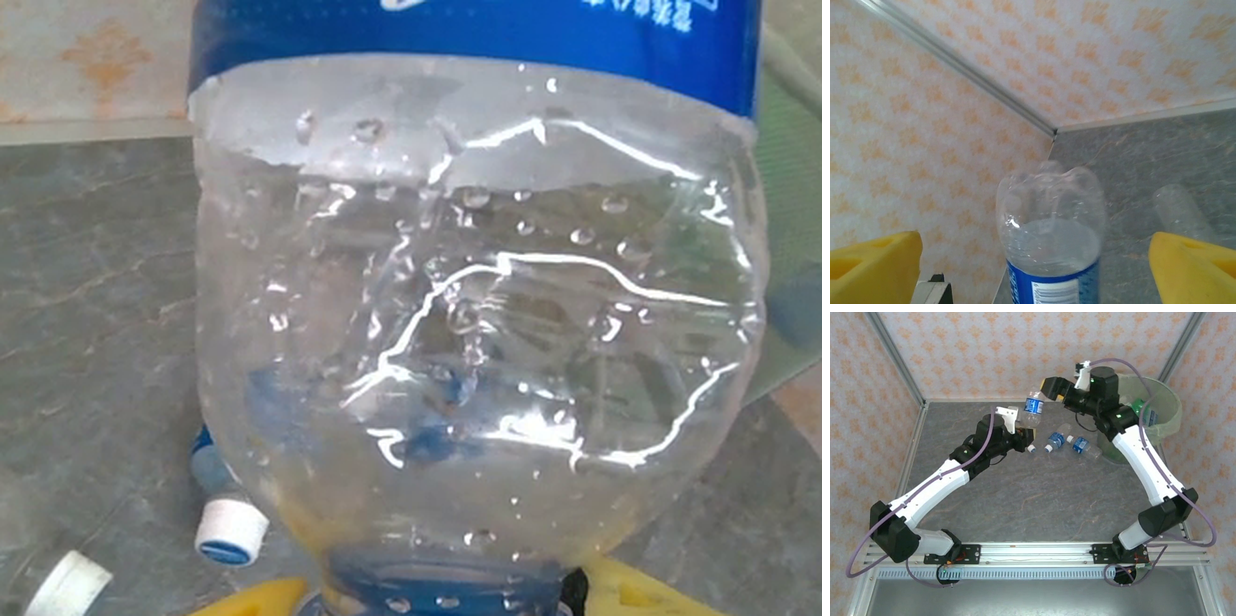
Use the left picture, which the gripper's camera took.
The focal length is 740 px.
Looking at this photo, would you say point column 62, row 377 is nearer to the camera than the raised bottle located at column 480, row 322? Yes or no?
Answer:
No.
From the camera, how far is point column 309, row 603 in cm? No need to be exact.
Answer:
8 cm.
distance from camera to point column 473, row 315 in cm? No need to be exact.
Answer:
6 cm.
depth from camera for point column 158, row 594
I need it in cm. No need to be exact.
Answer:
35 cm.
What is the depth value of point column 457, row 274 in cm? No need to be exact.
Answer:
7 cm.
